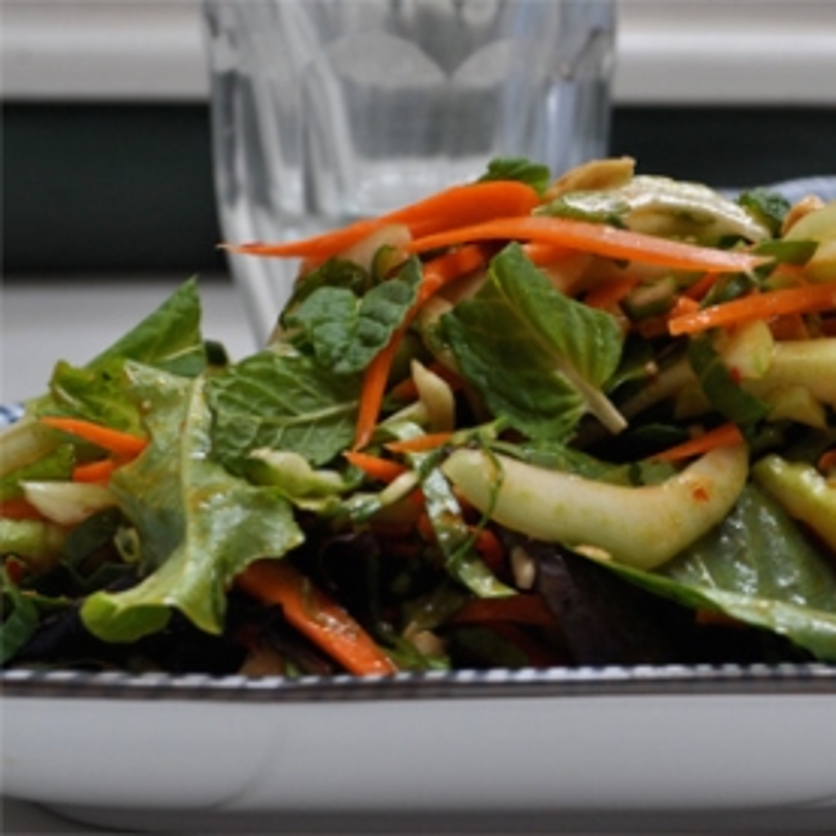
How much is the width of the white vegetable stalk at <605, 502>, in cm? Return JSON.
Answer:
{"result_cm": 1.1}
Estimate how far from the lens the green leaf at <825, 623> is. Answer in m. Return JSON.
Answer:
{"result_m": 0.542}
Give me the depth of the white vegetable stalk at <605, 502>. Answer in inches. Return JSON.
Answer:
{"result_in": 21.8}
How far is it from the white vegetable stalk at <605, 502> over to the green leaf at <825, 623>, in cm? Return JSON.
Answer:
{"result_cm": 4.4}
